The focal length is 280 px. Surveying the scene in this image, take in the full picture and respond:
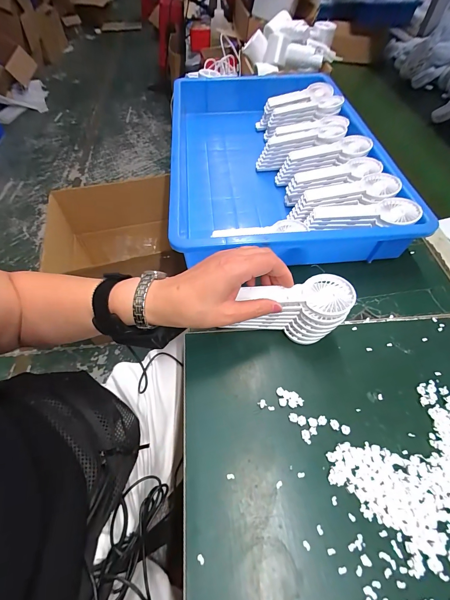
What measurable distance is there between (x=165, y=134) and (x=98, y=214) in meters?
1.489

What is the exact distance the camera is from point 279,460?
0.957 feet

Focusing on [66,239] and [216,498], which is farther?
[66,239]

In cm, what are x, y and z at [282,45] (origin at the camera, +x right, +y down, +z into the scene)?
(14.7, -65.4, 71.8)

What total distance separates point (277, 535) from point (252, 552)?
1.04 inches

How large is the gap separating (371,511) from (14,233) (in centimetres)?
194.0

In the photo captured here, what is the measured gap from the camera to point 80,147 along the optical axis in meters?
2.142

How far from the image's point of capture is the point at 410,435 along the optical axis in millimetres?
307

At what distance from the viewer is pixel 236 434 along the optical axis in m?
0.304

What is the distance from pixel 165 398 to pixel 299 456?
9.63 inches

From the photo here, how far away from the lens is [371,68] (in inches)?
38.70

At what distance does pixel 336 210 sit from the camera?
0.415 m

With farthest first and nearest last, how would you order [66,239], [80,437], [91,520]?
[66,239] → [80,437] → [91,520]

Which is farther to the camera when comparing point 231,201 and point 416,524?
point 231,201

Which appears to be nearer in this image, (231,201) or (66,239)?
(231,201)

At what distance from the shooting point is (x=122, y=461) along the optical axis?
337 millimetres

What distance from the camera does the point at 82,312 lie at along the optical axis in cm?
31.5

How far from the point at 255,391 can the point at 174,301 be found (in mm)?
147

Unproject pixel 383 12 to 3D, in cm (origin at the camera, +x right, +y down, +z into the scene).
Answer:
(65.6, -119.1, 115.8)

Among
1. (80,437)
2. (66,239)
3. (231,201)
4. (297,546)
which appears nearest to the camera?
(297,546)

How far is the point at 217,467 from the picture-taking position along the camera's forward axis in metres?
0.286

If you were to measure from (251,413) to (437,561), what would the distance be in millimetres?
201

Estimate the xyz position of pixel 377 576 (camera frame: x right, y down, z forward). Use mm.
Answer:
(133, 240, 243)
